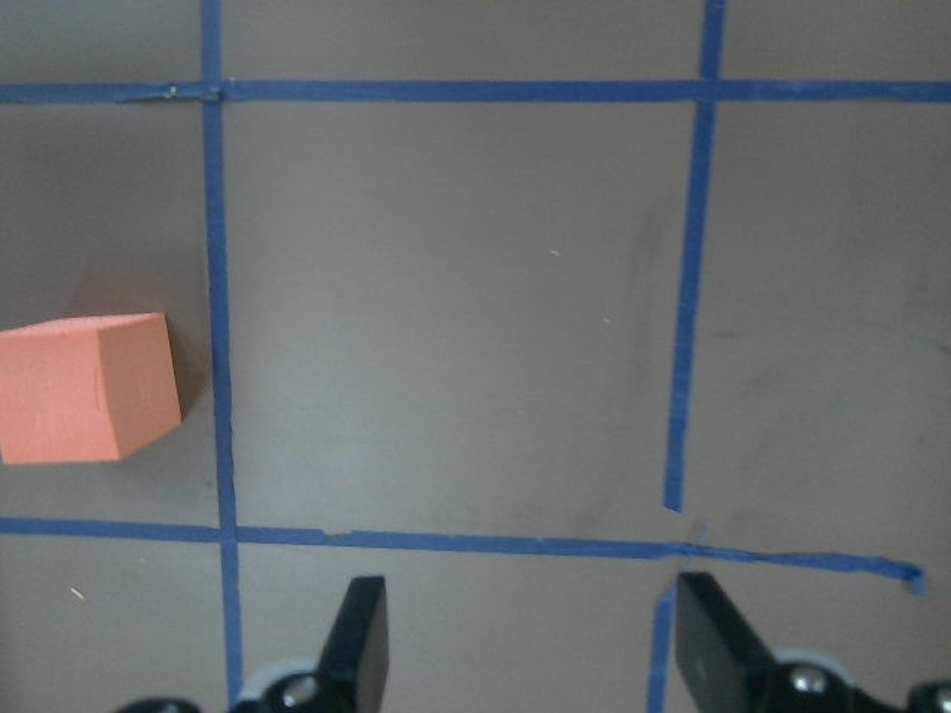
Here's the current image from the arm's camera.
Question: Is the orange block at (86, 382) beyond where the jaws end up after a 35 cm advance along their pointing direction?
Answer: no

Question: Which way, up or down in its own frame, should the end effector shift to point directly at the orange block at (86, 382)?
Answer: Go up.

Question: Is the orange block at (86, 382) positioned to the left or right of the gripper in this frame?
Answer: Left, as far as I can tell.

